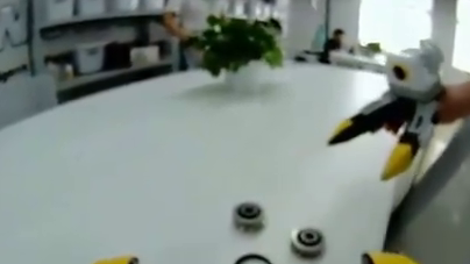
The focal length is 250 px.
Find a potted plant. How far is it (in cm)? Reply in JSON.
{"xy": [235, 44], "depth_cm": 82.6}
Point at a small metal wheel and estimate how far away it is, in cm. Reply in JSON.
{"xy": [308, 242], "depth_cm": 26.4}
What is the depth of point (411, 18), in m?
3.548
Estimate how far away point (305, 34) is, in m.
4.671
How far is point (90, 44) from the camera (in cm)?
181.4
